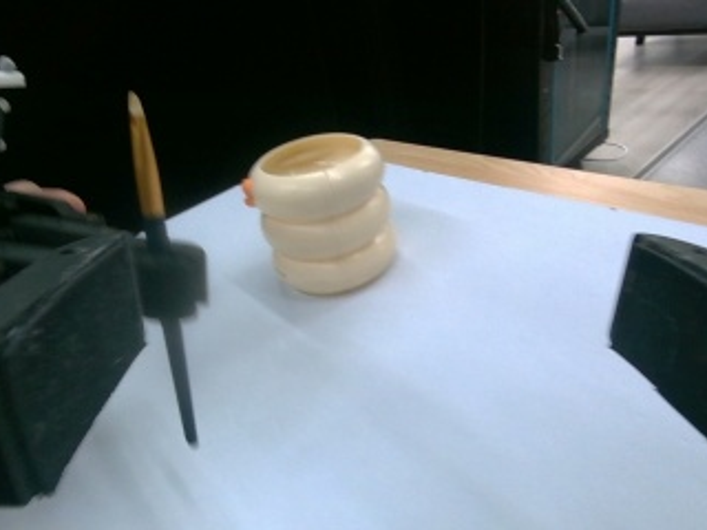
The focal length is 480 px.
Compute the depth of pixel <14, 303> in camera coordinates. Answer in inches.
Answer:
2.5 inches, roughly.
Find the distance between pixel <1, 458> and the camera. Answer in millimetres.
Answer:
Depth: 58 millimetres.
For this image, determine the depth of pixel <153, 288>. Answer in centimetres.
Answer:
It's about 17.0 centimetres away.
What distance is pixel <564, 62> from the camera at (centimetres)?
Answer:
I'd estimate 151.8 centimetres.
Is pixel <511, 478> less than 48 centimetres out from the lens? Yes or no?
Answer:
Yes.
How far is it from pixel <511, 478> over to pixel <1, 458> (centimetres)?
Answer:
Around 21.8 centimetres, point to point.
